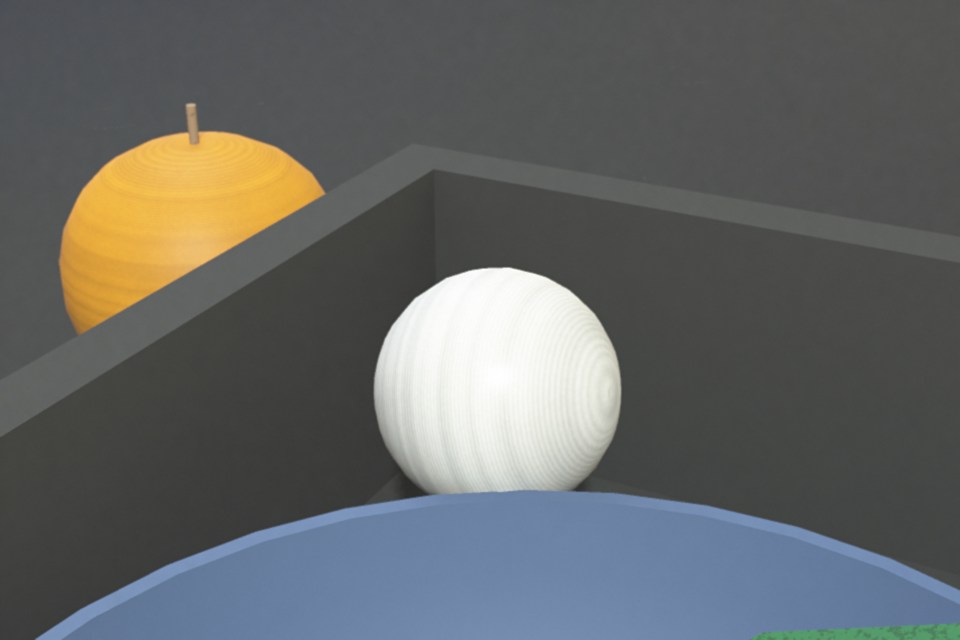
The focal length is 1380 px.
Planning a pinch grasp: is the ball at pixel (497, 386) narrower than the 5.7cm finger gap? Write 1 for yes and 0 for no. 1
